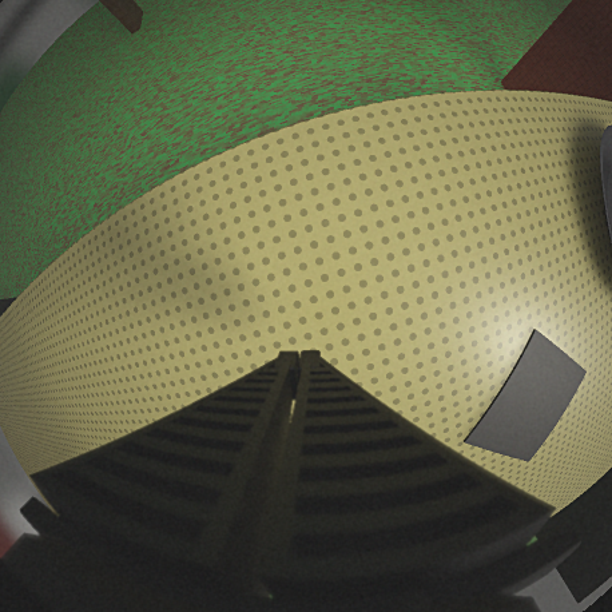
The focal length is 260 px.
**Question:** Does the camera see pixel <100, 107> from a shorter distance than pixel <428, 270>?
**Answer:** no

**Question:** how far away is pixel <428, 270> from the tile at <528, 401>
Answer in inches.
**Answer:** Around 5.7in, point to point.

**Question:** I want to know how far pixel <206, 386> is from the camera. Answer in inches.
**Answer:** The depth is 6.9in.

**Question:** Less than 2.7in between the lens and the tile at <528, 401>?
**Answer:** no

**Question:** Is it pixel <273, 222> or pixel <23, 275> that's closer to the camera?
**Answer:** Pixel <273, 222> is closer to the camera.

